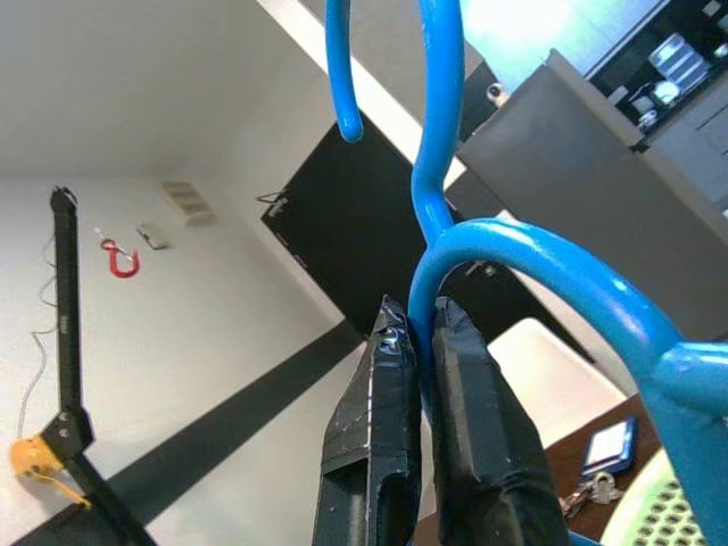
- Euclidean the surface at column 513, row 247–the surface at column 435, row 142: 3 centimetres.
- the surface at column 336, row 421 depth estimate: 8 centimetres.
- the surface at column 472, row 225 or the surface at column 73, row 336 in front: The surface at column 472, row 225.
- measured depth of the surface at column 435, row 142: 9 centimetres.
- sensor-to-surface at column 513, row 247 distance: 7 centimetres.
